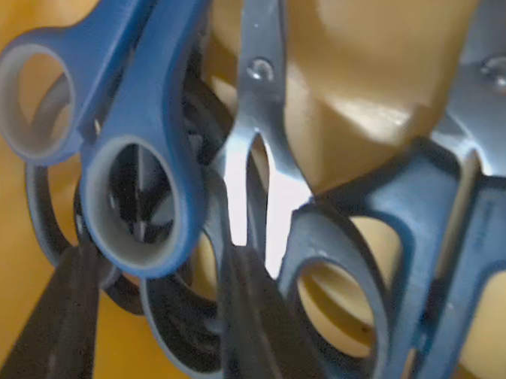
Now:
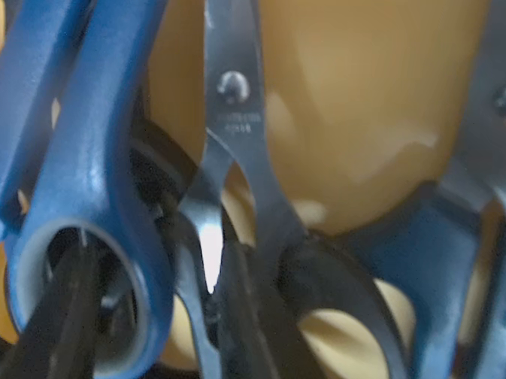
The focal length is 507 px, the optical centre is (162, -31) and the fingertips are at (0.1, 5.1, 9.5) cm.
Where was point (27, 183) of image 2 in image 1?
[103, 110]
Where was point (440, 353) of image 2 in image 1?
[421, 276]
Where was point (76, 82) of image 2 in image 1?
[148, 34]
